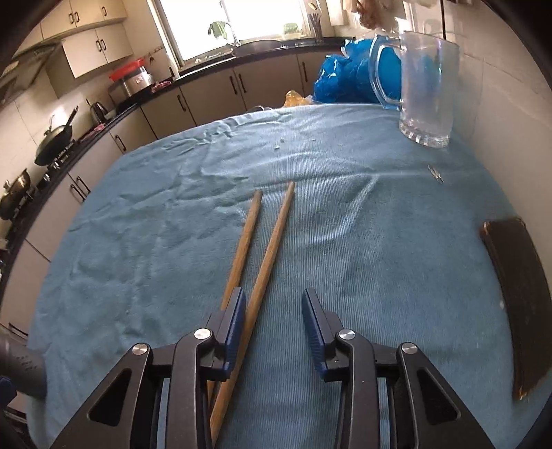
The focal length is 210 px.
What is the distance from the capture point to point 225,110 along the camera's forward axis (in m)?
1.148

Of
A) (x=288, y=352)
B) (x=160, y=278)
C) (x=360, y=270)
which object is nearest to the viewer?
(x=288, y=352)

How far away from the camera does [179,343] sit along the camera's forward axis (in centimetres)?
7.1

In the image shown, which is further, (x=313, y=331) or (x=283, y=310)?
(x=283, y=310)

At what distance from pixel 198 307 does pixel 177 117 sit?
4.859ft

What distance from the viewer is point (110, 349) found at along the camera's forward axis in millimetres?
127

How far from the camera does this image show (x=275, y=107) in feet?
3.664

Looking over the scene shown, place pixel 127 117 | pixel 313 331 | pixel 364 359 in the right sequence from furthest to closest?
pixel 127 117
pixel 313 331
pixel 364 359

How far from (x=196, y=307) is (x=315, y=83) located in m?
0.638

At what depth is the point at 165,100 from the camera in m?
1.055

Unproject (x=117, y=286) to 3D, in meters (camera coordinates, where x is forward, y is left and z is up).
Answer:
(0.166, 0.154, -0.048)

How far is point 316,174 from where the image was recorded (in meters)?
0.197

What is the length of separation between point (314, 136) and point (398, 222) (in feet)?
0.519

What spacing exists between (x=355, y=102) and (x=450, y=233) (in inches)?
18.42

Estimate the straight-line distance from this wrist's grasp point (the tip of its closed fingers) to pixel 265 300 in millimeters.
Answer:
9

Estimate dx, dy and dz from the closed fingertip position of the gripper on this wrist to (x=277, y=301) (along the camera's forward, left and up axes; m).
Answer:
(0.004, -0.003, -0.004)

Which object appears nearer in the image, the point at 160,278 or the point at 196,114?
the point at 160,278

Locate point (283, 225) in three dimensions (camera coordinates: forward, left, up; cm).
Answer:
(16.5, -0.9, 1.1)

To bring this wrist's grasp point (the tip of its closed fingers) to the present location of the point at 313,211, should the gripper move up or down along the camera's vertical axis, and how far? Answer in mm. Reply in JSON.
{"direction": "up", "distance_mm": 59}

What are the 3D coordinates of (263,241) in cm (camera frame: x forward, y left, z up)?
(16.2, 0.7, -0.2)

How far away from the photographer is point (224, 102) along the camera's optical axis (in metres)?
1.101

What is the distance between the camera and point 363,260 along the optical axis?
0.136m

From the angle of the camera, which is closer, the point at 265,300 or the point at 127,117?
the point at 265,300

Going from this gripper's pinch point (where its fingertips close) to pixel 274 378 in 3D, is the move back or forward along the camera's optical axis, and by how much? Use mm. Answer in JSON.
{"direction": "back", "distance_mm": 25}

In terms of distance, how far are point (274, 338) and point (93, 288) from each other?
0.210 m

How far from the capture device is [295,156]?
22.3 cm

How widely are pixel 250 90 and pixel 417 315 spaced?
52.39 inches
